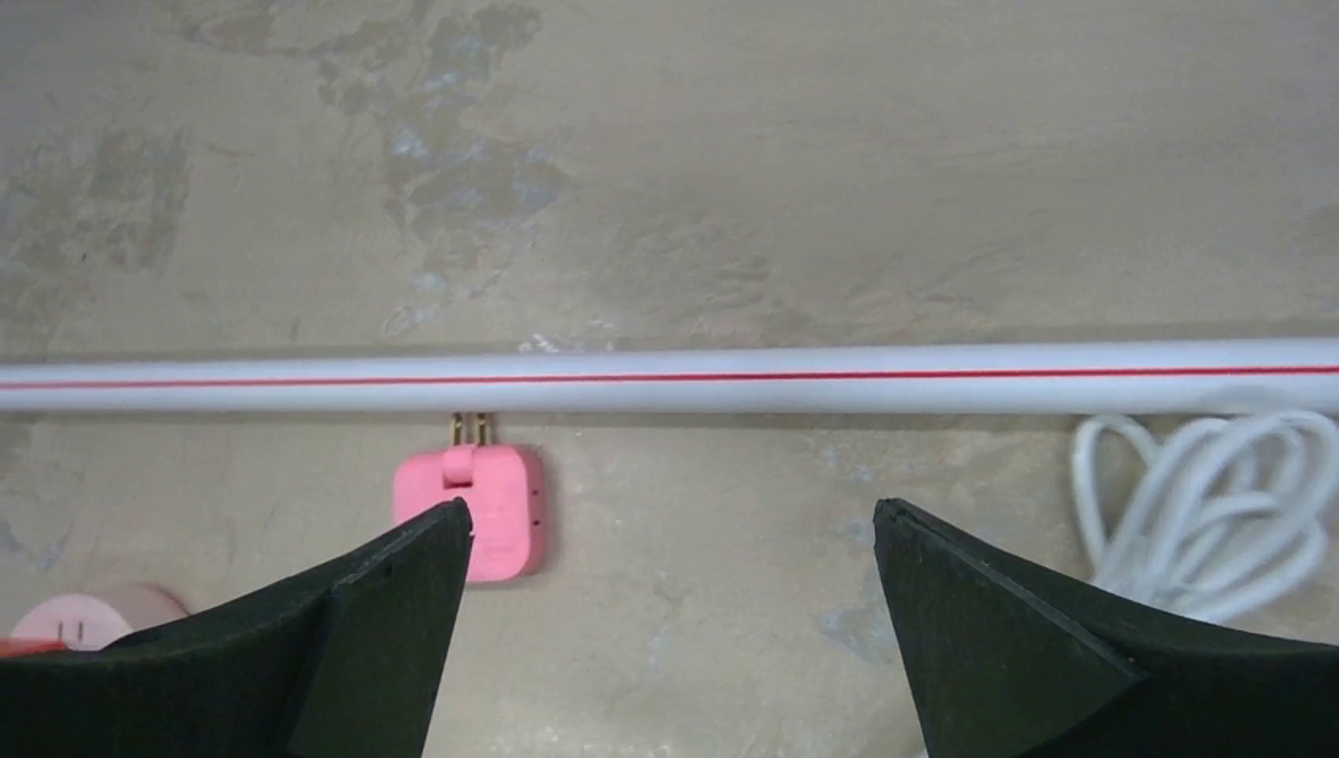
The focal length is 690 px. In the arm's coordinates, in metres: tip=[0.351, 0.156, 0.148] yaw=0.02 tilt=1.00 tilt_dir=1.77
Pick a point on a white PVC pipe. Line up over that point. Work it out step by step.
White PVC pipe: at (1229, 375)
Spot straight below the gripper: (767, 505)
Gap right in the picture ≈ 0.152 m
Gap up in the picture ≈ 0.040 m
Picture right, in the arm's axes = (cos(yaw), sin(yaw)) = (cos(0.02), sin(0.02)) = (1.000, 0.020)
Picture up, in the arm's axes = (-sin(yaw), cos(yaw)) = (-0.020, 1.000)
Move = gap right × picture right + gap up × picture up = 0.152 × (1.000, 0.020) + 0.040 × (-0.020, 1.000) = (0.151, 0.043) m
Target = tip + move = (0.351, 0.156) + (0.151, 0.043) = (0.502, 0.199) m
Length of the move = √(0.151² + 0.043²) = 0.157 m
Lined up before moving (within 0.02 m)? 0.157 ≥ 0.02, so no
